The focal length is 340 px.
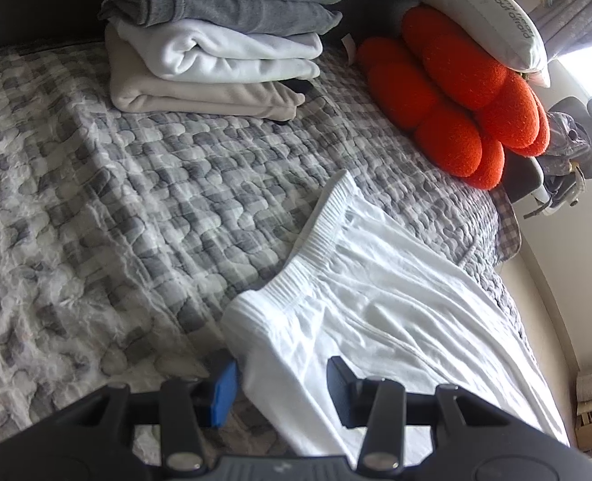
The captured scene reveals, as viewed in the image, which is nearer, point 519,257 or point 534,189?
point 534,189

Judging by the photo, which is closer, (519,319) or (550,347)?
(519,319)

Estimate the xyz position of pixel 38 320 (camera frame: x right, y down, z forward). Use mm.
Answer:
(-131, 36, 130)

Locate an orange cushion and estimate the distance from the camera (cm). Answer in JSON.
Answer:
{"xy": [456, 102], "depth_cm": 48.0}

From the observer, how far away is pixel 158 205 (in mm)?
213

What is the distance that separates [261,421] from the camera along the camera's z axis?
0.157 metres

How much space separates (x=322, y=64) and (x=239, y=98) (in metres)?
0.260

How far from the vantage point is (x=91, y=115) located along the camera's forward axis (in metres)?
0.203

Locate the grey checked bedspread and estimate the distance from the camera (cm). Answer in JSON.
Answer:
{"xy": [60, 219], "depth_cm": 16.8}

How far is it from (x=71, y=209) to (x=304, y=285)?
0.162 meters

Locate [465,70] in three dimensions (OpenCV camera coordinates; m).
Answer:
(0.257, -0.268, 0.419)

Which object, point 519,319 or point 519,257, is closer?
point 519,319

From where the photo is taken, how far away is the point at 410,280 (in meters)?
0.292

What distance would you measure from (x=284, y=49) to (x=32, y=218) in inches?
9.56

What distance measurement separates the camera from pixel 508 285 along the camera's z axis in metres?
1.531

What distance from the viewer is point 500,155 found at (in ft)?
1.755

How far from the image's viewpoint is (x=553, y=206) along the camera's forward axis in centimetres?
129.0

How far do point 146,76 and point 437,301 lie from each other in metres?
0.321

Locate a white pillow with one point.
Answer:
[487,14]

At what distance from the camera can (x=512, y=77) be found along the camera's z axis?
1.377 feet
